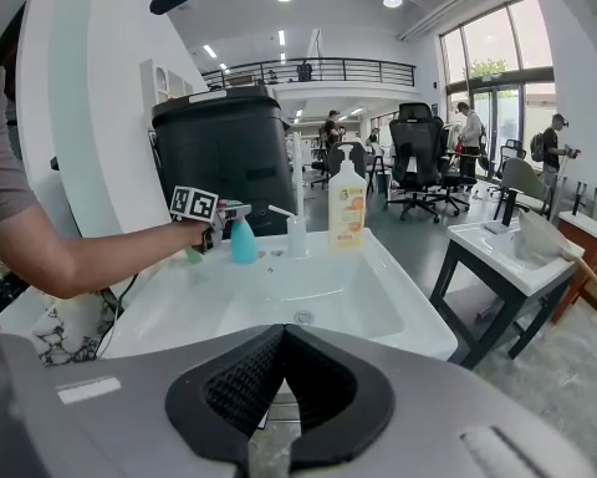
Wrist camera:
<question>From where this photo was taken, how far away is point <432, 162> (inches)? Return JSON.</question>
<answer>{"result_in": 63.9}</answer>
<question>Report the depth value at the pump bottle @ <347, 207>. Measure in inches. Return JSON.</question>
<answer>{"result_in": 20.1}</answer>
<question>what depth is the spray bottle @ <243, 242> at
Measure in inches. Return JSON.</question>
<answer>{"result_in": 21.1}</answer>
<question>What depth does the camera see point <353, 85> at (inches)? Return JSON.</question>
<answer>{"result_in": 193.3}</answer>
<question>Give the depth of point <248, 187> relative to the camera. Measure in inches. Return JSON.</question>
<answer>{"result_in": 28.6}</answer>
